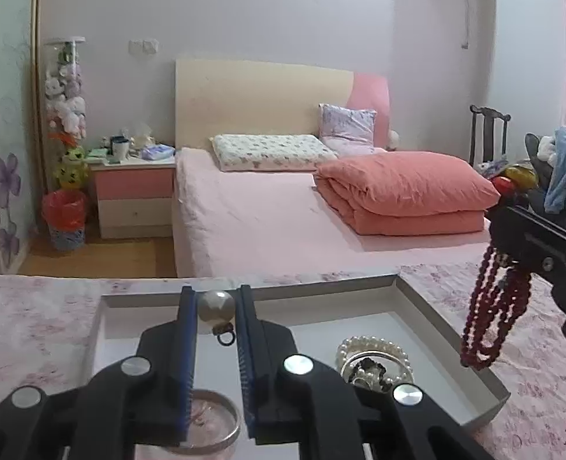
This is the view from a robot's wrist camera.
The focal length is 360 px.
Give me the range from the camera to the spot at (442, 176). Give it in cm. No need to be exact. approx. 131 centimeters
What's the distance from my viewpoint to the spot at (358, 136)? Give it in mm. approx. 2238 millimeters
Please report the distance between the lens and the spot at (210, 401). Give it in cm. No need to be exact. approx. 24 centimeters
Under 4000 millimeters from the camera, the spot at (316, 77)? yes
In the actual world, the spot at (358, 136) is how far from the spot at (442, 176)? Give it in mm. approx. 1015 millimeters
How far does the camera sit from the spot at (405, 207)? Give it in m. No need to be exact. approx. 1.24 meters
